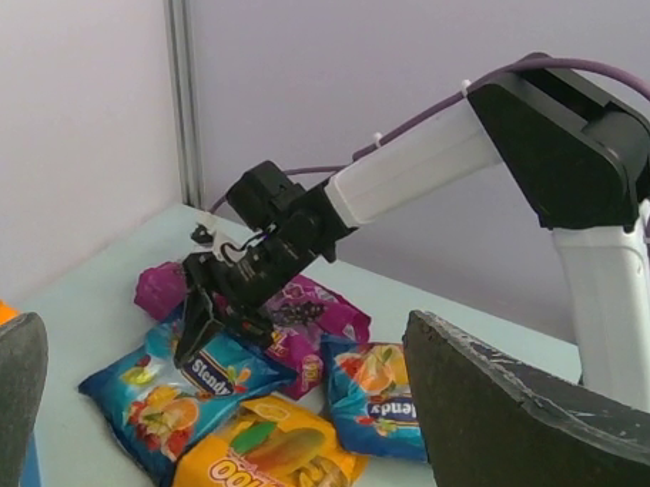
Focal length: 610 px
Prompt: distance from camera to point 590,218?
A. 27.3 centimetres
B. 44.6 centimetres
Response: B

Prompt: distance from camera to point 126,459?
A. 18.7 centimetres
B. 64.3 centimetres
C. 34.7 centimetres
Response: B

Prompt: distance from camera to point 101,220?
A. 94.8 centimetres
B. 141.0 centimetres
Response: A

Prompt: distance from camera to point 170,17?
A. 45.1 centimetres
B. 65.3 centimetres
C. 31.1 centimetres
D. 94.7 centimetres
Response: D

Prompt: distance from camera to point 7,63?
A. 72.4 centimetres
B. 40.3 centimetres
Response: A

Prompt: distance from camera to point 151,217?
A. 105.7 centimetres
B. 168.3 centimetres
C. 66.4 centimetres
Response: A

